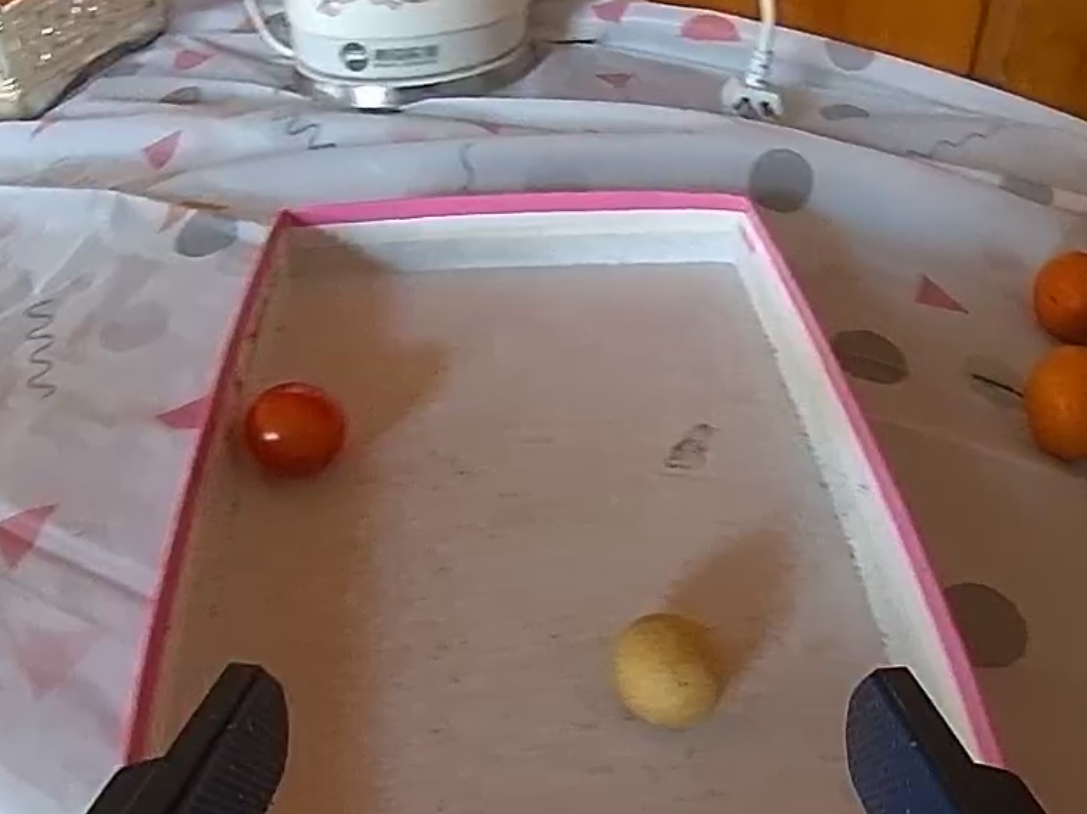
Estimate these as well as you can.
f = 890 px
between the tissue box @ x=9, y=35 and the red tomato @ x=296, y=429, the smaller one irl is the red tomato.
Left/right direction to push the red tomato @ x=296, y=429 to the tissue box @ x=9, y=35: left.
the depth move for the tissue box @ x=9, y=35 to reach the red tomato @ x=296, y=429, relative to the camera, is closer
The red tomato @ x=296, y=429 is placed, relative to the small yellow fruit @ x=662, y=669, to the left in this shot.
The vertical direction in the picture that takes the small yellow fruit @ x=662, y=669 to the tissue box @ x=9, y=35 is up.
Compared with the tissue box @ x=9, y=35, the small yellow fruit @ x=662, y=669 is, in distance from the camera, closer.
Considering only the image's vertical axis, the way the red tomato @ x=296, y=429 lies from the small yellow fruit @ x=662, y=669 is up.
